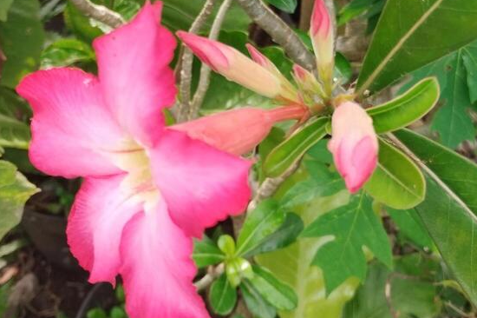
> What's the distance between the flower petal located at (160, 277) and the pink flower bud located at (239, 67)?
[1] 241 millimetres
[2] 58 millimetres
[3] 118 millimetres
[4] 491 millimetres
[2]
> I'm about to grab the pink flower bud located at (239, 67). How wide is it? A rough figure will do.
10 millimetres
> Along the viewing direction, how far away is the pink flower located at (140, 169)?
[1] 505 millimetres
[2] 253 millimetres
[2]
